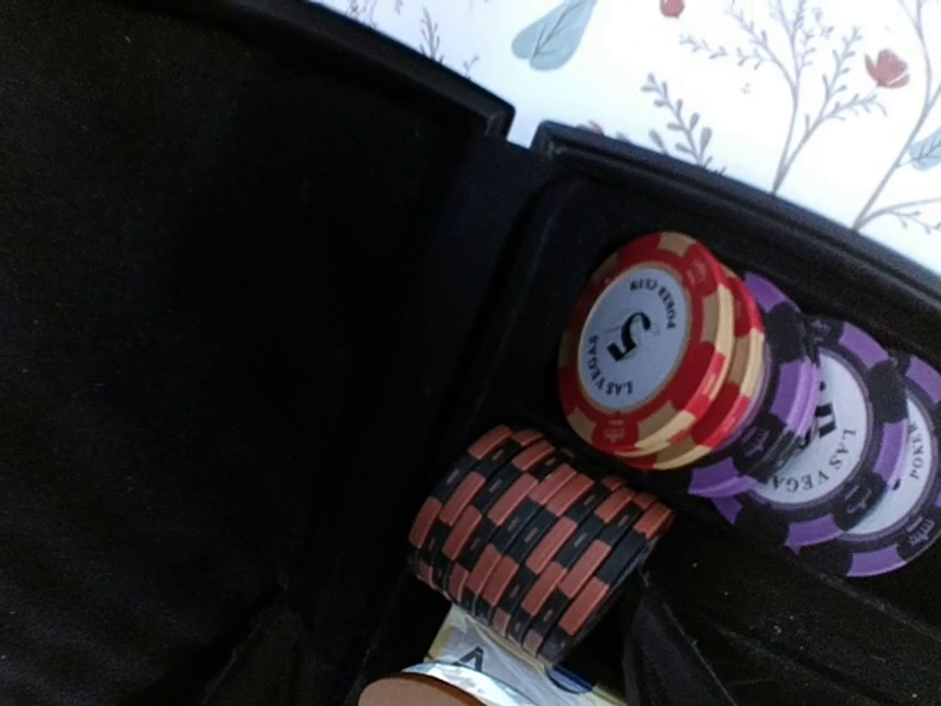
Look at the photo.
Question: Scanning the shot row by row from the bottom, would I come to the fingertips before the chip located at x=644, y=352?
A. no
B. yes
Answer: B

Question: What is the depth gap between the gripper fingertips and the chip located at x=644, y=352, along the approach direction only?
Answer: 0.8 centimetres.

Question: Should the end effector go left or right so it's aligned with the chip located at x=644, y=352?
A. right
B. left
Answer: A

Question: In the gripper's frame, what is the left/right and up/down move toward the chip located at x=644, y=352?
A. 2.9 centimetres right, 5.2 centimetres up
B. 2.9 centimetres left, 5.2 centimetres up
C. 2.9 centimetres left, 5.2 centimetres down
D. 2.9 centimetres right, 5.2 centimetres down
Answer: A

